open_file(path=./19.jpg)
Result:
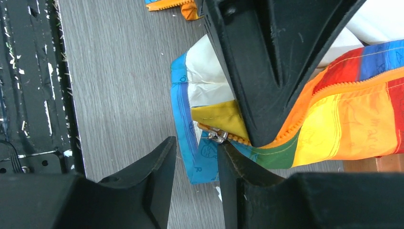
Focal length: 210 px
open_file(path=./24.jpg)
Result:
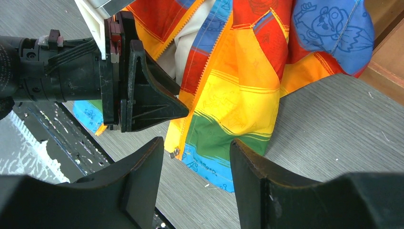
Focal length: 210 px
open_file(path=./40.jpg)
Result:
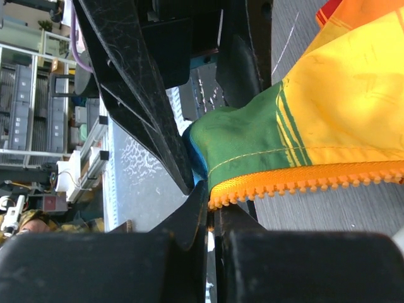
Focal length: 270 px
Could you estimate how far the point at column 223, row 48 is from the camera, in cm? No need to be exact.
Approximately 17 cm
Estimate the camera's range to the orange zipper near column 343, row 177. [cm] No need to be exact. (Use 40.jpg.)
Approximately 10 cm
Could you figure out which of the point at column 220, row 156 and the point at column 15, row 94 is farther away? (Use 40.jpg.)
The point at column 15, row 94
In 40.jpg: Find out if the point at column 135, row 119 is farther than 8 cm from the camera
Yes
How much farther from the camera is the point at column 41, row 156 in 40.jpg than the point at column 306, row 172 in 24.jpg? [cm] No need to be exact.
323 cm
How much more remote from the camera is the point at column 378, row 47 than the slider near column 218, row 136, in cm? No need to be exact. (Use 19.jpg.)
Approximately 7 cm
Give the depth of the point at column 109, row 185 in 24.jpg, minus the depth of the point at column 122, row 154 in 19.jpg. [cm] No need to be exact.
-17 cm
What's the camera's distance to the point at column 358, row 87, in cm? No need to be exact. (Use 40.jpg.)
Approximately 11 cm
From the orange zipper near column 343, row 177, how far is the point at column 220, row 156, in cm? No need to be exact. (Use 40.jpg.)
Approximately 5 cm
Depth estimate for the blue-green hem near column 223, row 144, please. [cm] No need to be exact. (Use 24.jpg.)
Approximately 25 cm
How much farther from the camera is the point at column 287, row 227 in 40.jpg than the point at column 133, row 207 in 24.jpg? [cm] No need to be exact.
19 cm
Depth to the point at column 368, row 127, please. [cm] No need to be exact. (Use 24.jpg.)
Approximately 23 cm
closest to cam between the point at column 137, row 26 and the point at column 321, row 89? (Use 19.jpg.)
The point at column 321, row 89
